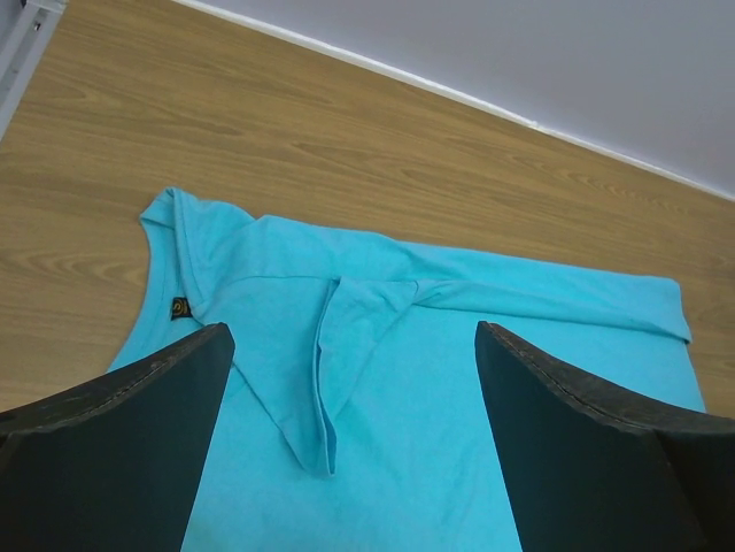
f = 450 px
How far forward along the gripper's pointing direction does the cloth at (x=353, y=437) sit relative to the gripper's fingertips? Report lengths in millimeters. Digits only.
48
The gripper needs to line up with the cloth at (x=353, y=437); what side-to-side move does that take? Report lengths in millimeters. Digits only. Count right as positive.
-8
